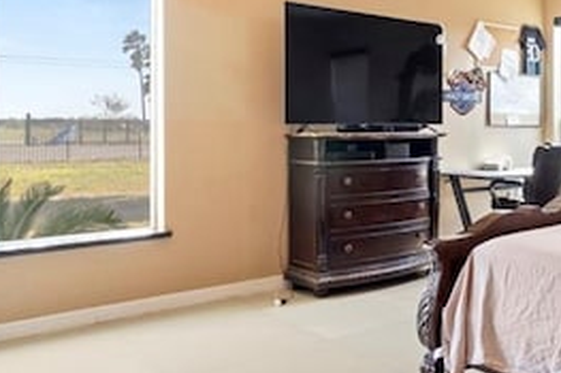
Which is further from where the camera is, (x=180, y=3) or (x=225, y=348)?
(x=180, y=3)

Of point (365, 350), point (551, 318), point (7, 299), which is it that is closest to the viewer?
point (551, 318)

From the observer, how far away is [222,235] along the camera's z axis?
15.2ft

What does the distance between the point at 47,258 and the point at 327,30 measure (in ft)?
7.39

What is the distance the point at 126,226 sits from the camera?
446 centimetres

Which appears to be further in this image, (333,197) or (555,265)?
(333,197)

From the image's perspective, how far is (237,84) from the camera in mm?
4566

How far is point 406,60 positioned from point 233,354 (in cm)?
261

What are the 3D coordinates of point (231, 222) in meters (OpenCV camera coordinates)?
(-0.29, 0.23, 4.65)

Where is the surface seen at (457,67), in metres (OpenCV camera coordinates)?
(1.58, -1.07, 5.48)

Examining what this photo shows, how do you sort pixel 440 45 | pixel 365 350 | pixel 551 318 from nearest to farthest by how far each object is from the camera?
pixel 551 318 → pixel 365 350 → pixel 440 45

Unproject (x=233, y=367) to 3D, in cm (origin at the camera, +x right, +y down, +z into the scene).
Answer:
(-19, 88, 337)

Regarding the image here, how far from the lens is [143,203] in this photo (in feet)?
14.8

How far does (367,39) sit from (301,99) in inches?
28.1

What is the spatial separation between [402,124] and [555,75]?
2.04 meters

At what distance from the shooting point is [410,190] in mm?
4744

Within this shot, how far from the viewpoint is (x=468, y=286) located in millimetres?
2577

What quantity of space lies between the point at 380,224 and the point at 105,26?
2232 mm

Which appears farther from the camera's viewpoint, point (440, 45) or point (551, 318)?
point (440, 45)

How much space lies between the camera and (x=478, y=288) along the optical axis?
2.53 m

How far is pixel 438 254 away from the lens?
2656 mm

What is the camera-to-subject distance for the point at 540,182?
4.63 m

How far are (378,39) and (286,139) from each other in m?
1.03
